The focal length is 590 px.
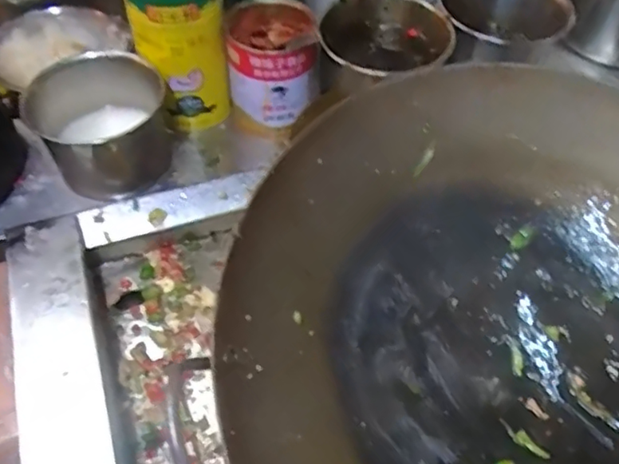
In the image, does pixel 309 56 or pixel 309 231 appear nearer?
pixel 309 231

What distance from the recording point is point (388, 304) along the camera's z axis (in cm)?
52.7

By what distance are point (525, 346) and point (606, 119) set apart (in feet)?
0.73

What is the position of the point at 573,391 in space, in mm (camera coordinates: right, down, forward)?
(241, 145, 533)

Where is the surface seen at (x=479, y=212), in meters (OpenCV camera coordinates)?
(0.162, -0.018, 0.560)

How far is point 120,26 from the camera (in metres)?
0.73

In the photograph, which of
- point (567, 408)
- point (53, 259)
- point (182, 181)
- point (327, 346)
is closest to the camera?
point (327, 346)

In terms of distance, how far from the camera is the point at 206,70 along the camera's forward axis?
63.6cm

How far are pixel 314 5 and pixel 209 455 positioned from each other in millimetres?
529

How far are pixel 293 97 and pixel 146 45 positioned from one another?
0.16 meters

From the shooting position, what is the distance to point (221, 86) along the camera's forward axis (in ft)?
2.18

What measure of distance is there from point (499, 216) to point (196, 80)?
0.35 meters

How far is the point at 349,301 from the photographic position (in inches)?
20.10

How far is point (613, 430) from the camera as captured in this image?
508 millimetres

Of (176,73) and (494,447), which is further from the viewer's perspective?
(176,73)

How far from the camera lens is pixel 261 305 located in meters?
0.44

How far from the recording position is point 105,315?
1.959 ft

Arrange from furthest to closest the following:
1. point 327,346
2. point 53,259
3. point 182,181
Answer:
point 182,181 → point 53,259 → point 327,346

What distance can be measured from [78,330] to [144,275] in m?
0.10

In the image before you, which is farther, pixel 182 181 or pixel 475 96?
pixel 182 181

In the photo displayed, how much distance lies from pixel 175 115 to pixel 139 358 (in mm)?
276

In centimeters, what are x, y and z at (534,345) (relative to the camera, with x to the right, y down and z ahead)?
(21.3, 10.7, 55.4)

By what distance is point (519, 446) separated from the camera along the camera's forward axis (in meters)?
0.51
